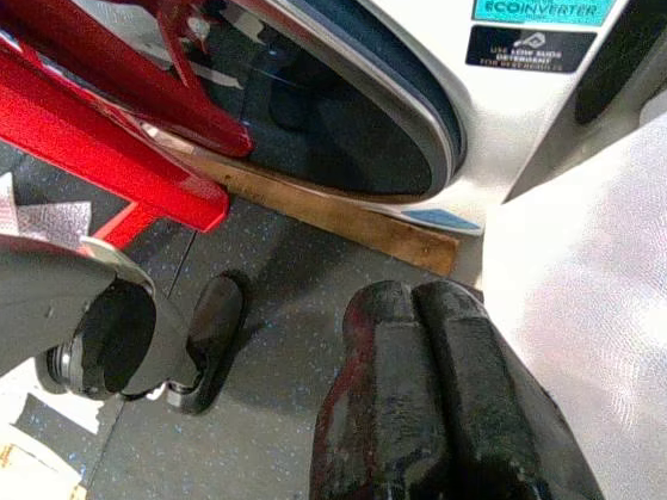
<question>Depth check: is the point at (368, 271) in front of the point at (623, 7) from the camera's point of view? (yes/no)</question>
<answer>no</answer>
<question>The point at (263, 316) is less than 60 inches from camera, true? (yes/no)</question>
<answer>yes</answer>
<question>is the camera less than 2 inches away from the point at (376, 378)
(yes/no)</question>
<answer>no</answer>
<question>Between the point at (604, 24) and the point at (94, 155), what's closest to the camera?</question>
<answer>The point at (604, 24) is nearer.</answer>
